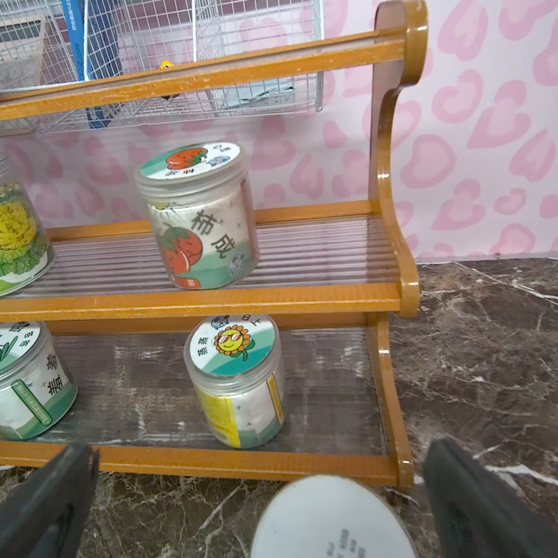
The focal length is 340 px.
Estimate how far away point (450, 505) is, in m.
0.083
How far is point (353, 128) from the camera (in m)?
0.481
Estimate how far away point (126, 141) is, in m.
0.540
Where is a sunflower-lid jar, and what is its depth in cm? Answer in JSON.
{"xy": [233, 353], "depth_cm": 28.8}
